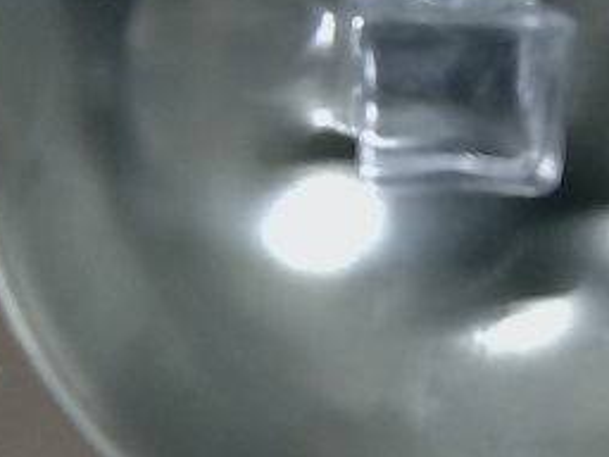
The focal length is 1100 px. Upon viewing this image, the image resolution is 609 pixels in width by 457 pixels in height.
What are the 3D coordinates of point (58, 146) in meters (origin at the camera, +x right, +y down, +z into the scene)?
(-0.026, -0.009, 0.121)

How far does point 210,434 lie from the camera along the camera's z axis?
11.5 cm

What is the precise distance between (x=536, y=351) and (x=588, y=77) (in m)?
0.033

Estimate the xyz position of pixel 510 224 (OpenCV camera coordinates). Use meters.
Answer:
(0.024, 0.000, 0.125)

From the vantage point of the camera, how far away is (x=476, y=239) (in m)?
0.125

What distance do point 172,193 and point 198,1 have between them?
0.075ft

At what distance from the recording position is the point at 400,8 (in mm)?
123

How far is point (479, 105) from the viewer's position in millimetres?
122

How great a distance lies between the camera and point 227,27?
12.9cm

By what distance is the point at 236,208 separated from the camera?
127 mm

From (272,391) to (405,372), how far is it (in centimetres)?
1.5

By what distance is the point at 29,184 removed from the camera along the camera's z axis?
11.8cm

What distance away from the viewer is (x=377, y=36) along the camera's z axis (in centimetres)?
12.3

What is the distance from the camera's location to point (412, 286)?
0.410 feet

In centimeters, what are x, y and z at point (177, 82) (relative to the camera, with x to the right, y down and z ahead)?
(-1.5, -1.7, 12.8)
